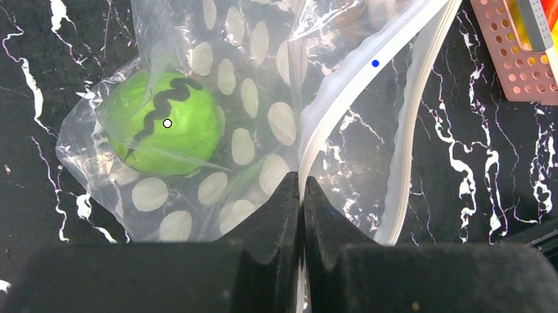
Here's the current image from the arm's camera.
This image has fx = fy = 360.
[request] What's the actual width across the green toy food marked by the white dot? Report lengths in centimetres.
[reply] 9.2 cm.
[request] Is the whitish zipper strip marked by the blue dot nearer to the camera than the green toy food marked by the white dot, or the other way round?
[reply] The whitish zipper strip.
